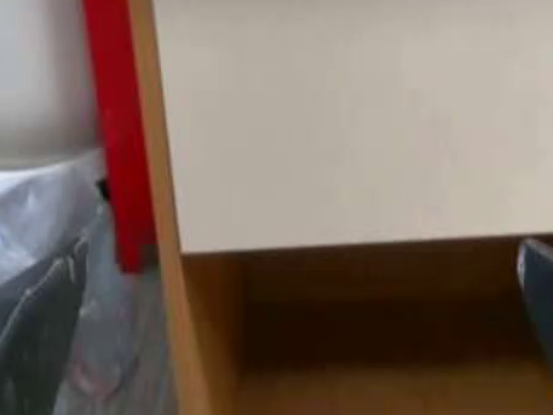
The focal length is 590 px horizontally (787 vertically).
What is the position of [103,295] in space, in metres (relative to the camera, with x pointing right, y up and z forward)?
(-0.202, -0.077, 0.682)

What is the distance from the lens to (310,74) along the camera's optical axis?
0.30m

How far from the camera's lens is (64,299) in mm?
120

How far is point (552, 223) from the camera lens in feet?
1.07

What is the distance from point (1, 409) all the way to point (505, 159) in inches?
10.98

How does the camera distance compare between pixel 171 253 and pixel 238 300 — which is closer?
pixel 171 253

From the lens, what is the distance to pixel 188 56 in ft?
0.98

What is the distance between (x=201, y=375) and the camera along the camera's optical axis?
0.39 meters

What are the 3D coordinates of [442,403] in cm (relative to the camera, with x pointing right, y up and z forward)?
(15.4, -13.7, 55.3)

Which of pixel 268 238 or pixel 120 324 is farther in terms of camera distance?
pixel 120 324

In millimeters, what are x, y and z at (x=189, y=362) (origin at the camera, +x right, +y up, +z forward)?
(-54, -72, 362)

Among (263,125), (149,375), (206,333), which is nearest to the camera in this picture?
(263,125)

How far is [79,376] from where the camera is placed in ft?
2.25

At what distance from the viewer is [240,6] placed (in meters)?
0.29

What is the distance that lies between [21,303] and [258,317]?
1.860 feet

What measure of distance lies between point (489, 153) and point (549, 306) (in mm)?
205

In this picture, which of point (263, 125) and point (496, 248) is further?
point (496, 248)

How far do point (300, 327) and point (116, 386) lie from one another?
0.750ft

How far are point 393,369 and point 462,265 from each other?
0.15 m

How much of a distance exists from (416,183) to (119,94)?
588 mm

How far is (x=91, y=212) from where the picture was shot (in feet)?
2.69

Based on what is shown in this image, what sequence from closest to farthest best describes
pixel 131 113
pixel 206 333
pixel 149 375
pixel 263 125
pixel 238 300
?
pixel 263 125, pixel 206 333, pixel 238 300, pixel 149 375, pixel 131 113

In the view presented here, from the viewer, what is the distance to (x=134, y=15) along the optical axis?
0.975 feet
